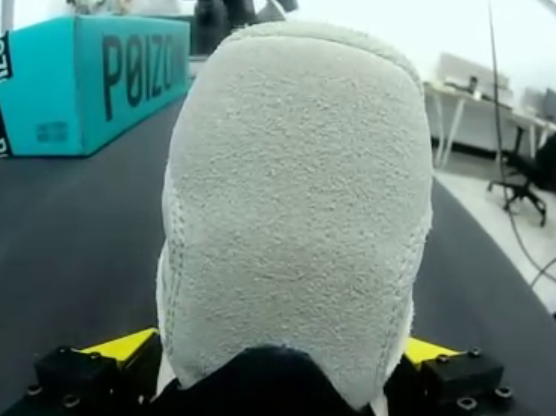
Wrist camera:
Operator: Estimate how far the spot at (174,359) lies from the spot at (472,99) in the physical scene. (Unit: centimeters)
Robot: Approx. 327.1 centimetres.
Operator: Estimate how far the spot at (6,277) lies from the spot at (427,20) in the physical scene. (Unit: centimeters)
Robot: Approx. 357.7 centimetres.
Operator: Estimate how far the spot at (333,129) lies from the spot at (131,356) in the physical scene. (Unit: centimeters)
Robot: Approx. 8.6 centimetres.
